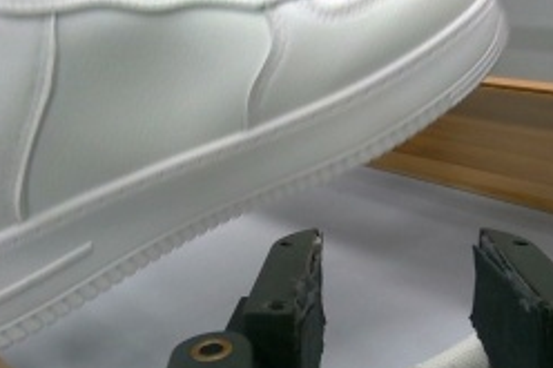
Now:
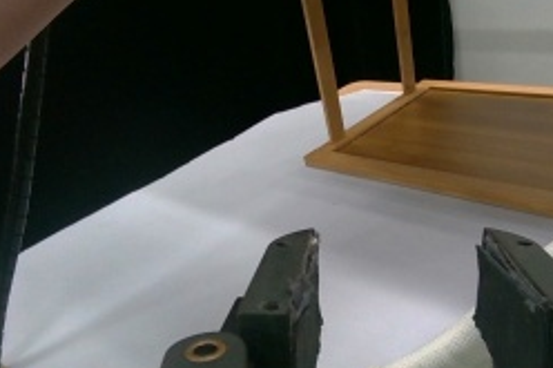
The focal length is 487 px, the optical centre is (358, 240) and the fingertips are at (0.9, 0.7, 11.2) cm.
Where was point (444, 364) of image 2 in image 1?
[475, 364]
